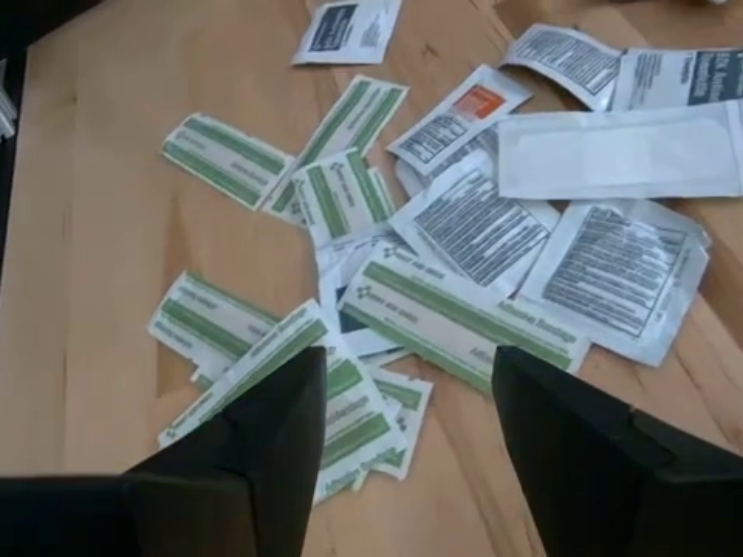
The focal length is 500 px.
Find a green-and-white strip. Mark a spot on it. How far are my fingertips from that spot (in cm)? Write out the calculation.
Where the fingertips would meet: at (417, 363), depth: about 10.9 cm
Green-and-white strip: at (228, 157), depth: about 27.1 cm
Forward = object depth - fingertip depth = 27.1 - 10.9 = 16.2 cm
Right of the fingertips: about -8.7 cm
Down from the fingertips: about -8.4 cm
Straight-line distance = sqrt(forward^2 + right^2 + down^2) = sqrt(16.2^2 + (-8.7)^2 + (-8.4)^2) = 20.2 cm
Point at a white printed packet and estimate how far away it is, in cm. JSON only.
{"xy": [613, 279], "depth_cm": 17.6}
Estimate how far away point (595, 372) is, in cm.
16.7
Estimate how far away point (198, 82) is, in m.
0.311
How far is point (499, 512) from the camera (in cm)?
15.9
